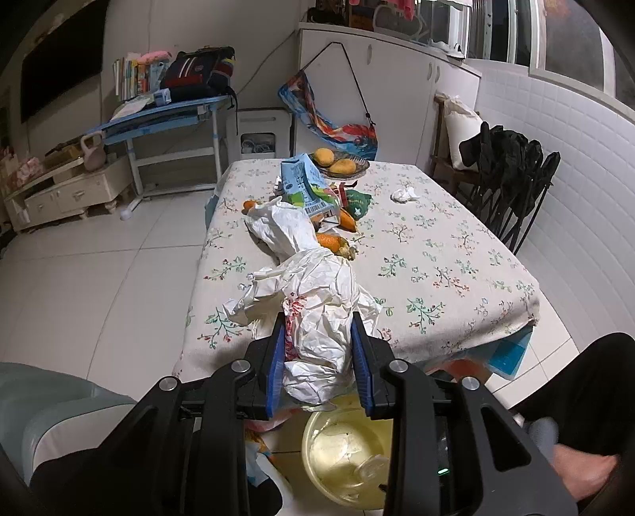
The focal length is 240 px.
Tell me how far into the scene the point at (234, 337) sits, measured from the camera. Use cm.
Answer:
20.0 centimetres or so.
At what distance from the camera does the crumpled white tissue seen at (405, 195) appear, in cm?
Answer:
Looks like 43.6 centimetres.
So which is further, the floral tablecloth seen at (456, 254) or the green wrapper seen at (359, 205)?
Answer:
That's the green wrapper.
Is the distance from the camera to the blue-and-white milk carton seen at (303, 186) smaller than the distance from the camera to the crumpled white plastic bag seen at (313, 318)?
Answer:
No.
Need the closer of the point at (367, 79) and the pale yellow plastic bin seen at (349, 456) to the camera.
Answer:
It's the pale yellow plastic bin seen at (349, 456).
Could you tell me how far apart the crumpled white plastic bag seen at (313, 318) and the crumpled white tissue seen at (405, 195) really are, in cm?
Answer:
Somewhere around 40.9 centimetres.
